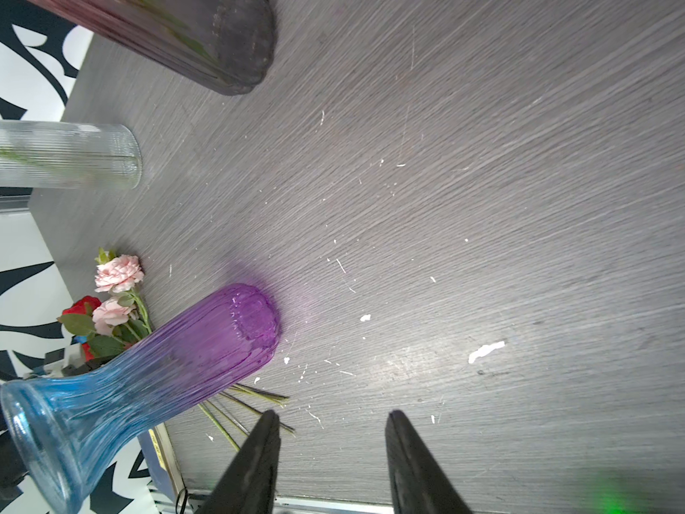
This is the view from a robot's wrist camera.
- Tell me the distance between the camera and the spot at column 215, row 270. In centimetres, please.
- 40.1 cm
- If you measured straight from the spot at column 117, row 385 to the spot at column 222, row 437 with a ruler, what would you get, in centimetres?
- 32.3 cm
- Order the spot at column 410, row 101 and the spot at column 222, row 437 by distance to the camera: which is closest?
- The spot at column 410, row 101
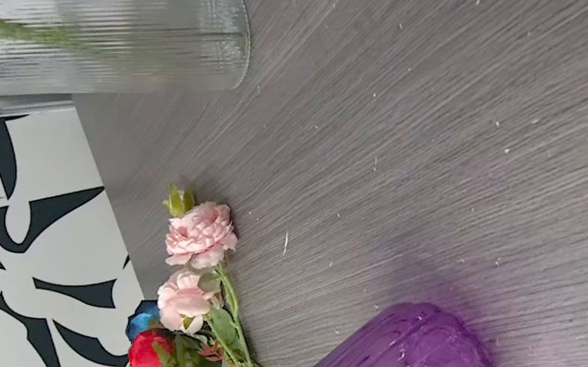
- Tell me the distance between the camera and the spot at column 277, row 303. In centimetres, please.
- 48.6 cm
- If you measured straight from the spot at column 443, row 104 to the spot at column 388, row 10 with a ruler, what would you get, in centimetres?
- 6.4 cm
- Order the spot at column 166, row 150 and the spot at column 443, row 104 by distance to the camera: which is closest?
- The spot at column 443, row 104
